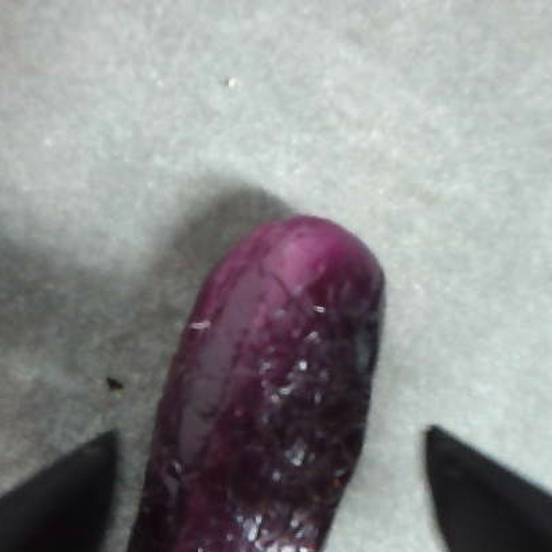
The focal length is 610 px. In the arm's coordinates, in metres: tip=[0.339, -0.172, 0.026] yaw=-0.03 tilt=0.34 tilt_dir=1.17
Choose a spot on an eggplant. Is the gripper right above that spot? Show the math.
Eggplant: pixel (261, 430)
Where the gripper would land: (271, 447)
Error right in the image ≈ -0.004 m
Error up in the image ≈ 0.009 m
Image right, in the arm's axes = (cos(yaw), sin(yaw)) = (cos(-0.03), sin(-0.03)) = (1.000, -0.030)
Image up, in the arm's axes = (-sin(yaw), cos(yaw)) = (0.030, 1.000)
Move = error right × image right + error up × image up = -0.004 × (1.000, -0.030) + 0.009 × (0.030, 1.000) = (-0.004, 0.009) m
New position = tip + move = (0.339, -0.172) + (-0.004, 0.009) = (0.335, -0.163) m
Distance to move = √((-0.004)² + 0.009²) = 0.010 m
Lined up (within 0.02 m)? 0.010 < 0.02, so yes
